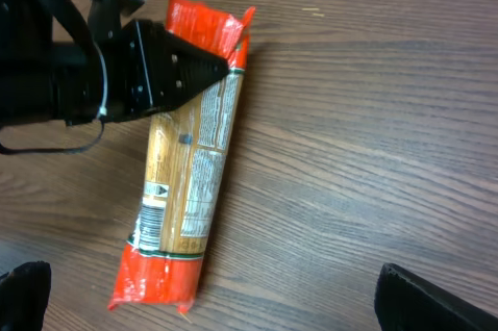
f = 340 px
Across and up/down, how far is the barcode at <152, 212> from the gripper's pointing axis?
left 53 millimetres, down 100 millimetres
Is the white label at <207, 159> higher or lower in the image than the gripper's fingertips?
higher
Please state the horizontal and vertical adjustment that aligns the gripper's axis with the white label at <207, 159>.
left 4 millimetres, down 62 millimetres
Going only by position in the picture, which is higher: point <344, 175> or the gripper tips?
point <344, 175>
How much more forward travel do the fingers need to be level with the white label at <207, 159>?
215 millimetres
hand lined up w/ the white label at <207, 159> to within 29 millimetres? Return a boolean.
false
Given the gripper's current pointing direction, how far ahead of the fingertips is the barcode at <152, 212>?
184 millimetres
